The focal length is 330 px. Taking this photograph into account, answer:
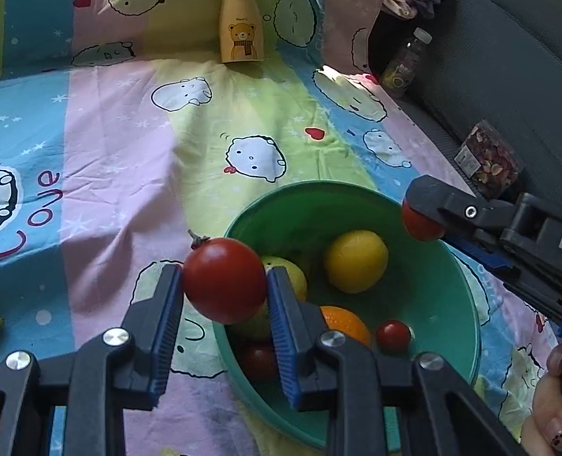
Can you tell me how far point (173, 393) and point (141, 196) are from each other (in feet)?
0.518

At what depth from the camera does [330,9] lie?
548 millimetres

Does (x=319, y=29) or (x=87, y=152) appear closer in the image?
(x=87, y=152)

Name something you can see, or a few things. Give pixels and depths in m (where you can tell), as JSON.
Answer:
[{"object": "green bowl", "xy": [451, 308], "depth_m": 0.248}, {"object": "yellow bear bottle", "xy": [239, 21], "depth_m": 0.419}, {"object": "grey sofa", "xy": [552, 19]}, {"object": "red tomato", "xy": [224, 279], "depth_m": 0.116}, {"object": "lemon", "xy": [356, 261], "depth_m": 0.266}, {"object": "striped cartoon cloth", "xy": [98, 165], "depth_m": 0.275}]

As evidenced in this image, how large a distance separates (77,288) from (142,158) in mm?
147

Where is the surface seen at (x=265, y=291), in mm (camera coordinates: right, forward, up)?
(-6, 125, -24)

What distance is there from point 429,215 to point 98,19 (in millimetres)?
493

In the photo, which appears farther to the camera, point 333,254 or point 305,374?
point 333,254

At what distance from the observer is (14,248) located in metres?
0.188

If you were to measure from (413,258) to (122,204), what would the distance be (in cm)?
25.6

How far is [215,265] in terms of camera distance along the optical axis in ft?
0.381

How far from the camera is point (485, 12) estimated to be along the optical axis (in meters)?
0.550

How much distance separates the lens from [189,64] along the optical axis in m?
0.430

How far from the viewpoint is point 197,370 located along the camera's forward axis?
0.198 m

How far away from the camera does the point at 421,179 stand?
0.493ft

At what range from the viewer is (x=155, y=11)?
1.297 ft

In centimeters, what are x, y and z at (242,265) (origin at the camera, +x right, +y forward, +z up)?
(-1.4, 11.9, -1.4)

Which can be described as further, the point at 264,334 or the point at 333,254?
the point at 333,254
